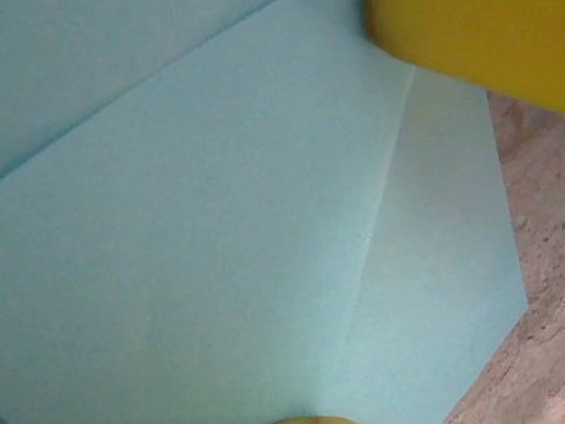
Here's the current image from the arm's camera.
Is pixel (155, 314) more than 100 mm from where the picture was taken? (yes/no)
No.
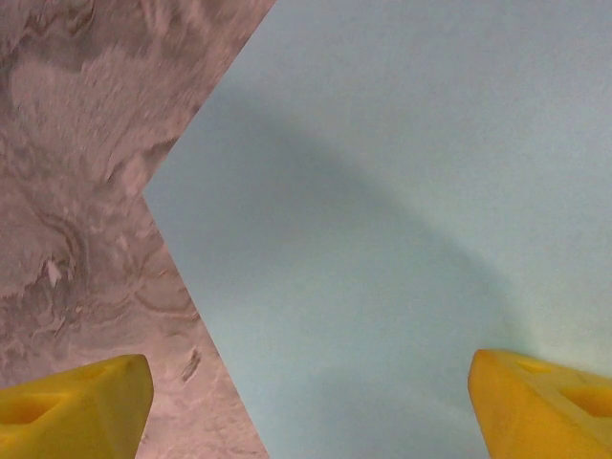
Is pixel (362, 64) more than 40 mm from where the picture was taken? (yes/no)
Yes.
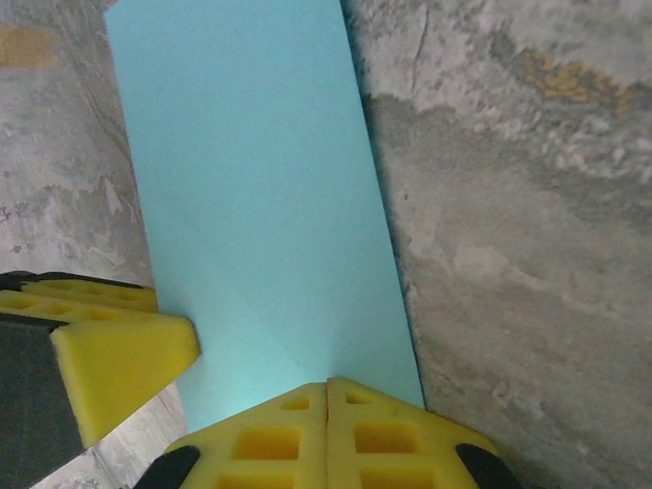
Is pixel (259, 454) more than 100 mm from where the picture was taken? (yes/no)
No.
